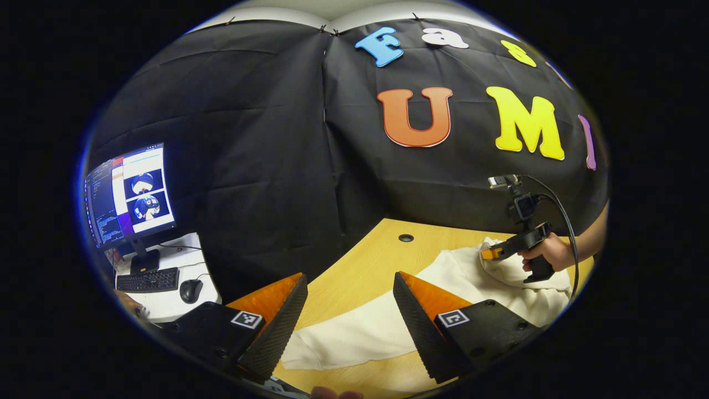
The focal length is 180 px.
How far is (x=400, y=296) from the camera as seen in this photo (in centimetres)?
11.7

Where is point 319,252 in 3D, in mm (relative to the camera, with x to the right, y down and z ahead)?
(-167, 273, 817)

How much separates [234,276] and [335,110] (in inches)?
39.42

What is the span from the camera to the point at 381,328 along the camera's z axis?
0.22 metres

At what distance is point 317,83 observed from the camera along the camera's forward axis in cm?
64.3

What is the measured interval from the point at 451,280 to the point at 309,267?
687mm

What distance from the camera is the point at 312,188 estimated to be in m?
0.75

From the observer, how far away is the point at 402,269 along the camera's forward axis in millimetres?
380

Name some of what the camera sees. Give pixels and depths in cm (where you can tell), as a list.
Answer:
- white desk (166, 305)
- monitor (130, 194)
- wooden bench (354, 260): 44.0 cm
- cream garment (365, 327): 22.9 cm

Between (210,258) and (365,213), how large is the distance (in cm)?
77.4

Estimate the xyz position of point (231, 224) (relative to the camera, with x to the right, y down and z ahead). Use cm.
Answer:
(-51.0, 10.4, 60.9)

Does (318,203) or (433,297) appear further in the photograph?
(318,203)

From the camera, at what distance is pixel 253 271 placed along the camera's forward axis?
682 millimetres

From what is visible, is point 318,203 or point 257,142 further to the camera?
point 318,203

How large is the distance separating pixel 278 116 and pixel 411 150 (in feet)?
1.85

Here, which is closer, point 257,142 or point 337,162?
point 257,142

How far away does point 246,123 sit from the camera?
553mm

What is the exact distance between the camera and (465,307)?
0.07 m
